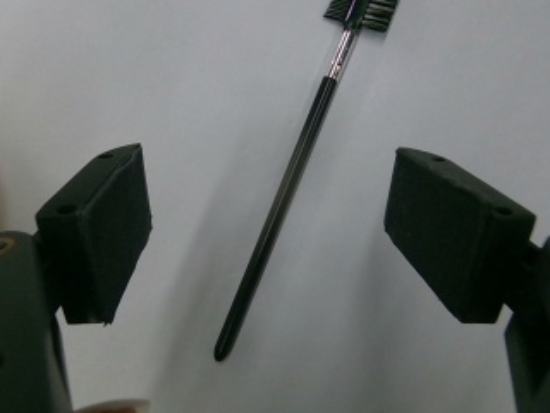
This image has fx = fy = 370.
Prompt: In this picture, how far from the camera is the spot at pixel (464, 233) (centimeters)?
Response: Around 8.5 cm.

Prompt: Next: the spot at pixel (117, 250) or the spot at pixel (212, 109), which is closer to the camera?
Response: The spot at pixel (117, 250) is in front.

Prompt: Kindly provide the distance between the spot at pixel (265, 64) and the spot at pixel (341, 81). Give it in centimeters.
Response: They're about 3.1 cm apart.

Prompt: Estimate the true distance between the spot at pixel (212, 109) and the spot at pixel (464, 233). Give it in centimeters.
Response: The distance is about 10.3 cm.

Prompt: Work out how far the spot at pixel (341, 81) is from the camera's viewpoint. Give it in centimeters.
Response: Close to 15.0 cm.

